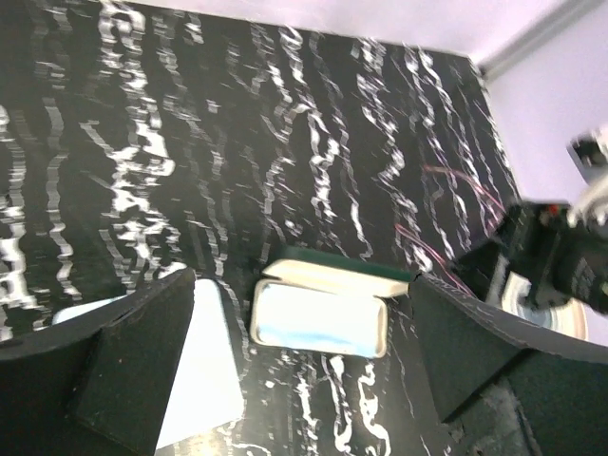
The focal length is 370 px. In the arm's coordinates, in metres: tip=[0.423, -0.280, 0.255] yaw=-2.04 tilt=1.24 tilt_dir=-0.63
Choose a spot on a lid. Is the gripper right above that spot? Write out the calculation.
Lid: at (307, 268)
Spot straight below the gripper: (194, 326)
Error right in the picture ≈ 0.088 m
Error up in the picture ≈ 0.052 m
Picture right, in the arm's axes = (cos(yaw), sin(yaw)) = (cos(-2.04), sin(-2.04)) = (-0.452, -0.892)
Picture up, in the arm's axes = (-sin(yaw), cos(yaw)) = (0.892, -0.452)
Move = error right × picture right + error up × picture up = 0.088 × (-0.452, -0.892) + 0.052 × (0.892, -0.452) = (0.007, -0.102) m
New position = tip + move = (0.423, -0.280) + (0.007, -0.102) = (0.430, -0.382) m
Distance to move = √(0.007² + (-0.102)²) = 0.102 m
Lined up (within 0.02 m)? 0.102 ≥ 0.02, so no
